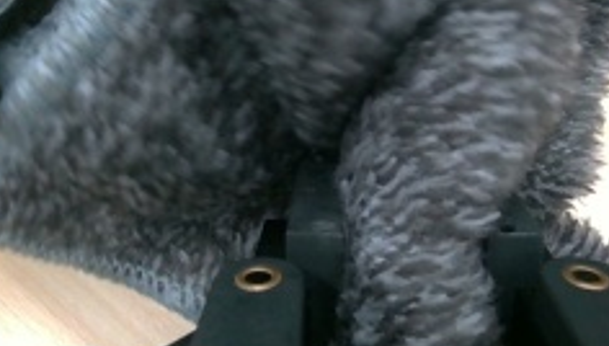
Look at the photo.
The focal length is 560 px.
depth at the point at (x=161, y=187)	9.6 centimeters
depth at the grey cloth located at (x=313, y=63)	8.2 centimeters
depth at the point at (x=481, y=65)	7.4 centimeters
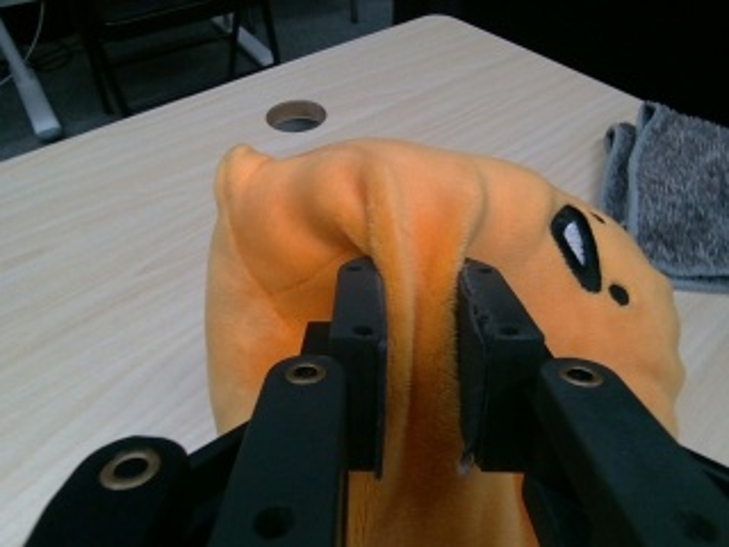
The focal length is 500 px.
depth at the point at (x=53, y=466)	21.8 centimeters
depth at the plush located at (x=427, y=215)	9.9 centimeters
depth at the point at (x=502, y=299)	8.6 centimeters
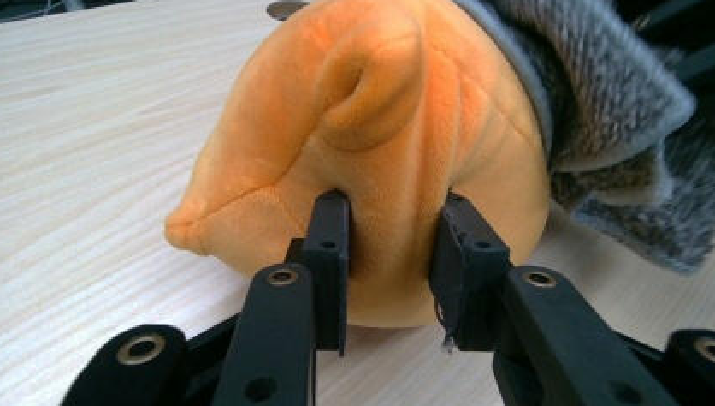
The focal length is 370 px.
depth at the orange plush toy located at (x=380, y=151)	8.9 centimeters
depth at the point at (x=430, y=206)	9.3 centimeters
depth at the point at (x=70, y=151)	21.6 centimeters
